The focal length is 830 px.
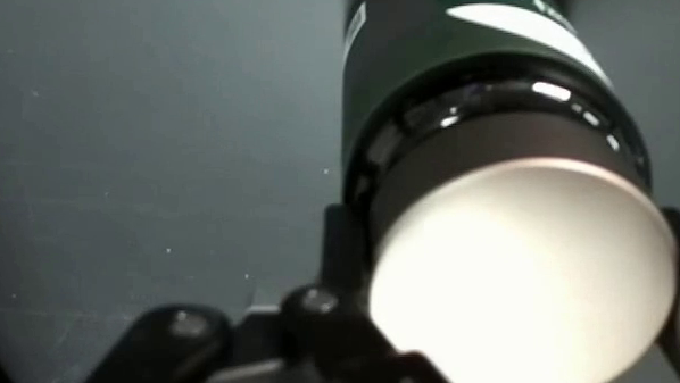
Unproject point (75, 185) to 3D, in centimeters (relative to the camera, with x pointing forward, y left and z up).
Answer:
(28.7, 9.0, 0.2)

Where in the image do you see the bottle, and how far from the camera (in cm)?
[482,90], 15.1 cm

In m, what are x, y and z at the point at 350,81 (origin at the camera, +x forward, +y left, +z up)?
(0.195, -0.003, 0.026)

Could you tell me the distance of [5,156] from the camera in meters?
0.281

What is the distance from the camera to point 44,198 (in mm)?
291

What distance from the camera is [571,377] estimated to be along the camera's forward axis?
0.150 m

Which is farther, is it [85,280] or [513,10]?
[85,280]

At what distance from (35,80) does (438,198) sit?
176mm

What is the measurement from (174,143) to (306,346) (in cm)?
17.3

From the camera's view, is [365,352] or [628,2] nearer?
[365,352]

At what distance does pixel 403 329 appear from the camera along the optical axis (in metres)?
0.145

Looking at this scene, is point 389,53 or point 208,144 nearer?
point 389,53

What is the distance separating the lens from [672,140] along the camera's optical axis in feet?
0.863

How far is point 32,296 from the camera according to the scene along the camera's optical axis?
0.317 m

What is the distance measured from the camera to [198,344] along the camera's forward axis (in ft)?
0.366

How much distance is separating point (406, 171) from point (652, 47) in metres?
0.136

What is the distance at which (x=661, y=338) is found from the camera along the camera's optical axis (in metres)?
0.152

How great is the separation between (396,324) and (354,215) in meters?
0.023
